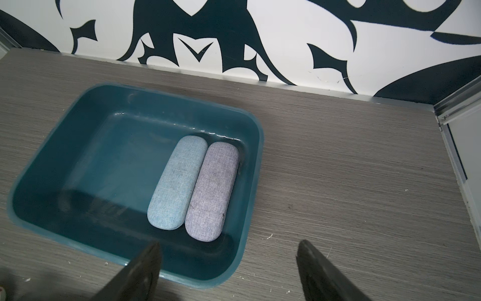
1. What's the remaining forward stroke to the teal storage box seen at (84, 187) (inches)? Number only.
7.2
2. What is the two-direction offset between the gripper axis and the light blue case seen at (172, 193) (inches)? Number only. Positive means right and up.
-3.7, -3.4
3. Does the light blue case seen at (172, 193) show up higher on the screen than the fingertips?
Yep.
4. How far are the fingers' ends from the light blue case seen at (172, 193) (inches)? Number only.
7.6
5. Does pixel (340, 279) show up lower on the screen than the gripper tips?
Yep.
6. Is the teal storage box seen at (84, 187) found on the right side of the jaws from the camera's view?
Nope.
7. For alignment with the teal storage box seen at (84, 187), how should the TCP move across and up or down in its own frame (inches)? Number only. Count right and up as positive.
-10.7, -4.1
